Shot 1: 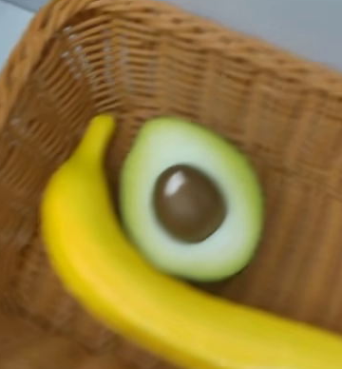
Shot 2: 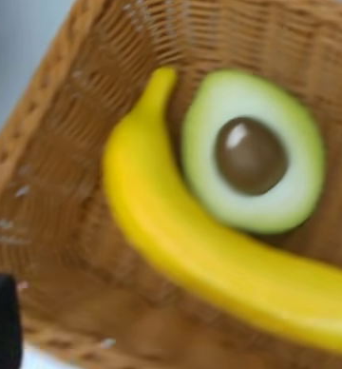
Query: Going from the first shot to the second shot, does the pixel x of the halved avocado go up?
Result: Yes
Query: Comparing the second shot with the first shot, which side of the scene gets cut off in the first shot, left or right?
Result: Left
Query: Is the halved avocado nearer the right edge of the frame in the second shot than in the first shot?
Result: Yes
